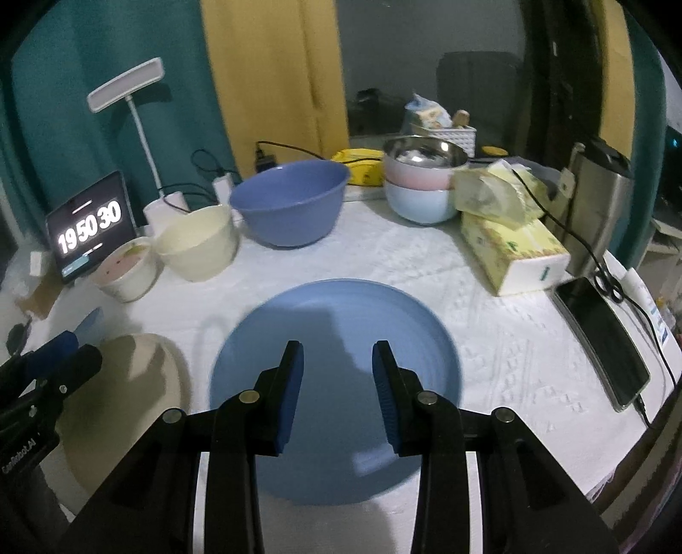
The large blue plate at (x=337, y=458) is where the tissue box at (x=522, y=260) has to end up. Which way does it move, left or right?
Left
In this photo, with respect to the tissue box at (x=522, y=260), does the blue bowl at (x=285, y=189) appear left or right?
Left
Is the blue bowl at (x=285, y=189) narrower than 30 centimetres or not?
Yep
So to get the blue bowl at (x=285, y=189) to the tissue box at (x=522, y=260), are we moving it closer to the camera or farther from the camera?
Closer
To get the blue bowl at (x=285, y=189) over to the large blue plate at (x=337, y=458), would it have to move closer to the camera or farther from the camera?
Closer
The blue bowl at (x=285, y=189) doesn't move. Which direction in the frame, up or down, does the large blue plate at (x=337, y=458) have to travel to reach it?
Up
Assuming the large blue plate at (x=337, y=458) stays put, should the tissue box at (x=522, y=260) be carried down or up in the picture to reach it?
Down
